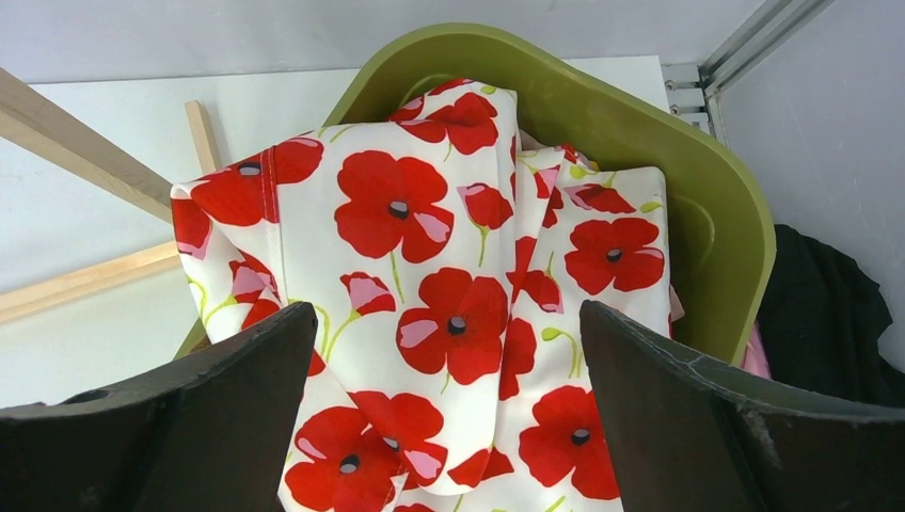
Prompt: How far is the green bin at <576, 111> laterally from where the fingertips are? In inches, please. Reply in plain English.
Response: From here, 3.5 in to the right.

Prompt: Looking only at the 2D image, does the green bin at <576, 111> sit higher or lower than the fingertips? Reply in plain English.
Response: In the 2D image, the green bin at <576, 111> appears higher than the fingertips.

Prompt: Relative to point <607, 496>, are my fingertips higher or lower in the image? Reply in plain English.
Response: The fingertips are higher in the image.

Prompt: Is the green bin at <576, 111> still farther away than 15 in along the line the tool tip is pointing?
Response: no

